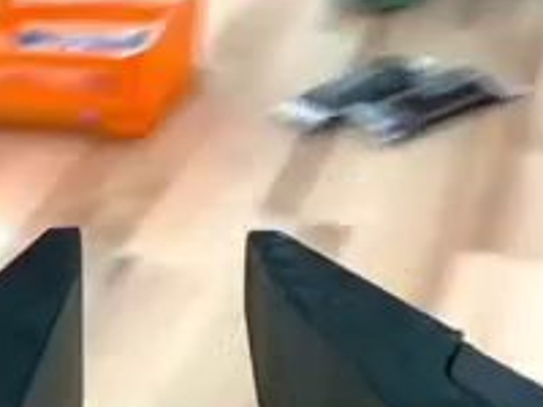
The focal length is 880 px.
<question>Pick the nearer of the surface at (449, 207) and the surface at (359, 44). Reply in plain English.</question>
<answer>Should be the surface at (449, 207).</answer>
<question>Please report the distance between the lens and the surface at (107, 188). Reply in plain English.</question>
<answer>Roughly 0.422 meters from the viewpoint.</answer>
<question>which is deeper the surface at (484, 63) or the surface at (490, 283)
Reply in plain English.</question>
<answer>The surface at (484, 63), by depth.</answer>
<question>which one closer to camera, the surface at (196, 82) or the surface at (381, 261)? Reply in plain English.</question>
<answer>The closer one is the surface at (381, 261).</answer>
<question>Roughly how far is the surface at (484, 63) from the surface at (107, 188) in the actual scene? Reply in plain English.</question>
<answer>Roughly 0.207 meters.</answer>
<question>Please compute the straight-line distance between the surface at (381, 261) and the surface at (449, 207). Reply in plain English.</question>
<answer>I'd say 0.045 meters.</answer>
